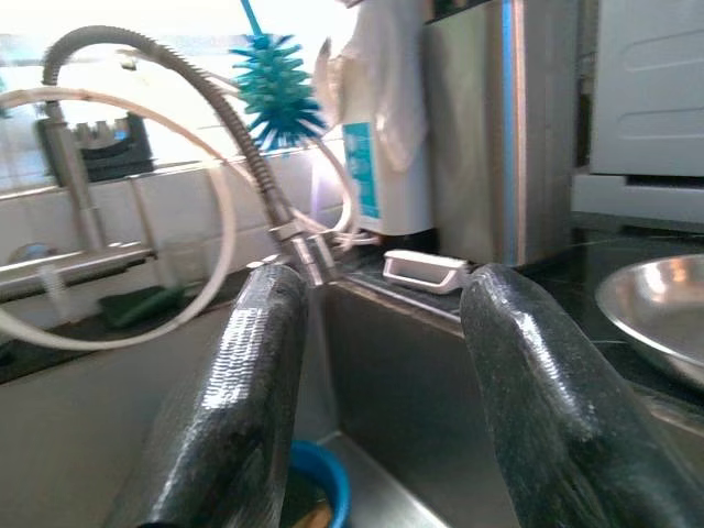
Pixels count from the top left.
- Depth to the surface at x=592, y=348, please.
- Roughly 6.7 cm
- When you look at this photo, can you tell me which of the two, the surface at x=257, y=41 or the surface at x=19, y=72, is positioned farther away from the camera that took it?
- The surface at x=19, y=72
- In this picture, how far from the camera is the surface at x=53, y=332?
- Roughly 37.7 cm
